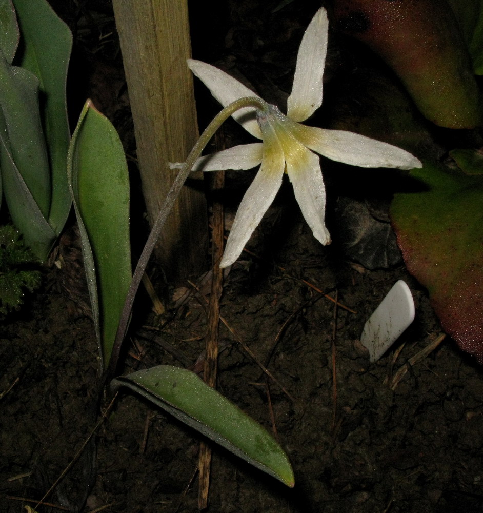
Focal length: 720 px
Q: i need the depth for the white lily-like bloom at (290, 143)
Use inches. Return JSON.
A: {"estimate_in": 8.5}
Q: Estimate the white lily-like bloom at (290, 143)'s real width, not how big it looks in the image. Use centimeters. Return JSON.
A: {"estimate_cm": 7.9}
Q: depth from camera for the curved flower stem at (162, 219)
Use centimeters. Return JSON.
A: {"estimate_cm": 21.3}
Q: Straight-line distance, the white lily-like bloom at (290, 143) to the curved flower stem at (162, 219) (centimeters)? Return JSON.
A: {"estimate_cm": 4.4}
